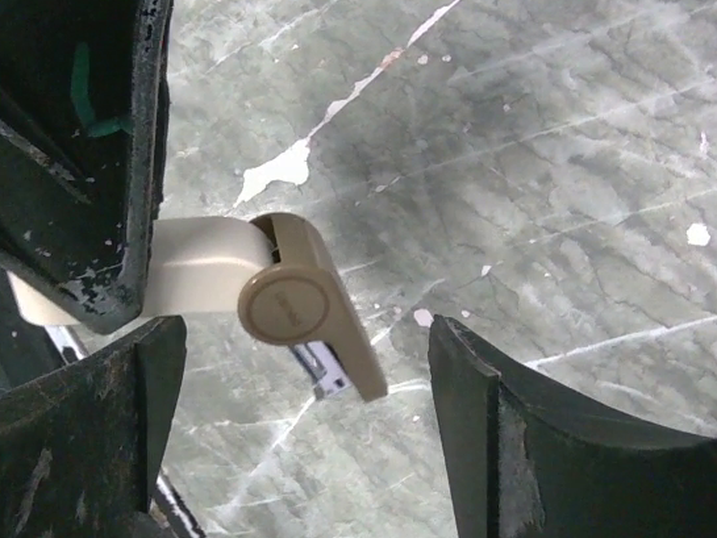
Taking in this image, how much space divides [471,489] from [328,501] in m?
0.14

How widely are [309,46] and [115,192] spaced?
14.1 cm

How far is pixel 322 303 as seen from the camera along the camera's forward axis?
0.14 m

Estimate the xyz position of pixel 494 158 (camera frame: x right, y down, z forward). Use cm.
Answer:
(4.9, -4.0, 20.9)

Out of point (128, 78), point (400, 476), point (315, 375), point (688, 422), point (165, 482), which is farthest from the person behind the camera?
point (165, 482)

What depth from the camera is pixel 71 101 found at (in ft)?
0.31

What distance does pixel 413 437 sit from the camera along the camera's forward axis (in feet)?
0.72

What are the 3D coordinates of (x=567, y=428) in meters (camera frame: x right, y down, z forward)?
(0.027, 0.020, 0.075)

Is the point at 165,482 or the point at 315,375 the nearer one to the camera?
the point at 315,375

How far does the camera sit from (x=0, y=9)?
8.4cm

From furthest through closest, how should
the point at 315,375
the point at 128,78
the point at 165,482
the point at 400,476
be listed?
the point at 165,482, the point at 400,476, the point at 315,375, the point at 128,78

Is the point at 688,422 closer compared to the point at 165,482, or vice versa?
the point at 688,422

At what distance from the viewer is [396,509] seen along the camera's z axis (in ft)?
0.73

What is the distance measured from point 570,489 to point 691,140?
0.17m

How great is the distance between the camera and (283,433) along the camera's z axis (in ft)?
0.76

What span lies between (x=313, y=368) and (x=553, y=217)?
0.10 meters

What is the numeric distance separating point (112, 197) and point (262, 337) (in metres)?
0.05

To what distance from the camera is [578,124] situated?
201 mm

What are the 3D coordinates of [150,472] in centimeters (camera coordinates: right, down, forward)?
(-4.6, 4.5, 12.4)

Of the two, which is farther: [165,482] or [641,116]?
[165,482]

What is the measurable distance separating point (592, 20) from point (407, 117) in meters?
0.07

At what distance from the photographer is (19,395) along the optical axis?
9.3cm

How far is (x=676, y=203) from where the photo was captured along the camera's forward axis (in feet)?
0.64
